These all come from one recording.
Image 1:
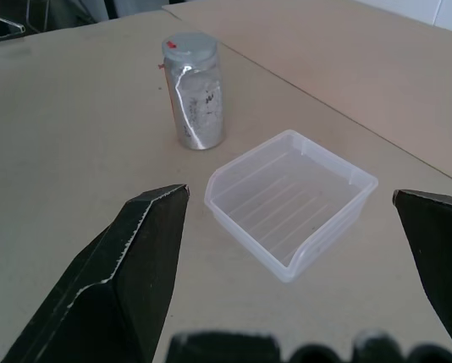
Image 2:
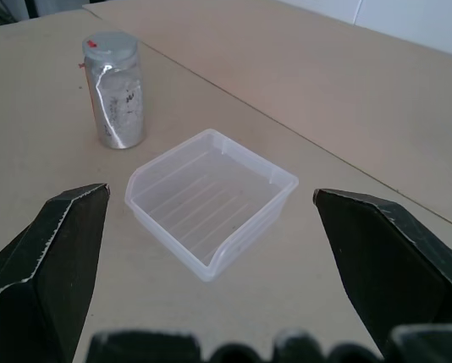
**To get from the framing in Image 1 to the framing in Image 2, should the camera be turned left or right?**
right

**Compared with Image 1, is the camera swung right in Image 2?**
yes

